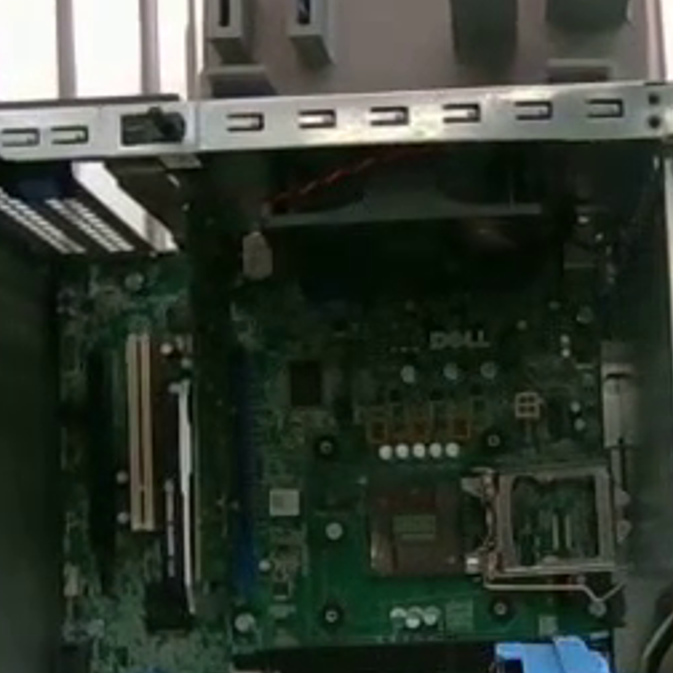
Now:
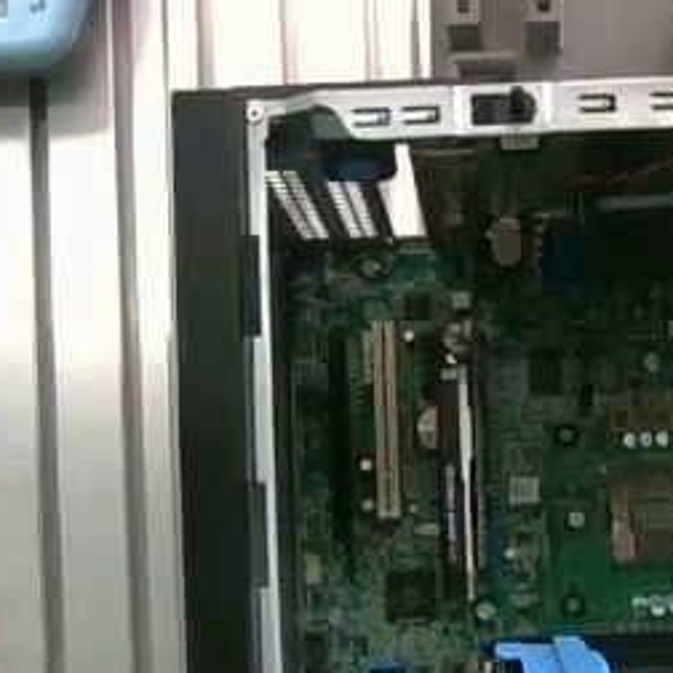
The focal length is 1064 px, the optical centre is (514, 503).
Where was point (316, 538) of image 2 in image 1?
[76, 549]
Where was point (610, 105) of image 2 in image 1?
[258, 124]
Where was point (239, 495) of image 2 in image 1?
out of view
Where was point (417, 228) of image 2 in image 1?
[169, 242]
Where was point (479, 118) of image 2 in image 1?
[129, 138]
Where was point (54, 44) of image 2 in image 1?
out of view
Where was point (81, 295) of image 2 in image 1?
out of view
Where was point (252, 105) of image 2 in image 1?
out of view
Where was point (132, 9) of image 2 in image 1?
out of view
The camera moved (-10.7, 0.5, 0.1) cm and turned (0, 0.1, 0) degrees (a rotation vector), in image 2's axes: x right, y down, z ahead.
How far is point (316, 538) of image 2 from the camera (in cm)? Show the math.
In image 1: (76, 549)
Lens distortion: small
Corrected for the turn = (76, 549) rotated by (0, -0.1, 0) degrees = (74, 549)
Disparity in x = 74 - 316 = -242 px
Pixels from centre = 74 - 514 = -440 px
Depth = (focal length * move right - pixels from centre * move ahead) / disparity = (1064 * (-10.7) - (-440) * 0.1) / (-242) = (-11384.8 - (-44)) / (-242) = -11340.8 / (-242) = 46.9 cm
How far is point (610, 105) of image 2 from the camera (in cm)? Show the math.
In image 1: (258, 124)
Lens distortion: small
Corrected for the turn = (258, 124) rotated by (0, -0.1, 0) degrees = (256, 124)
Disparity in x = 256 - 610 = -354 px
Pixels from centre = 256 - 514 = -258 px
Depth = (focal length * move right - pixels from centre * move ahead) / disparity = (1064 * (-10.7) - (-258) * 0.1) / (-354) = (-11384.8 - (-25.8)) / (-354) = -11359 / (-354) = 32.1 cm
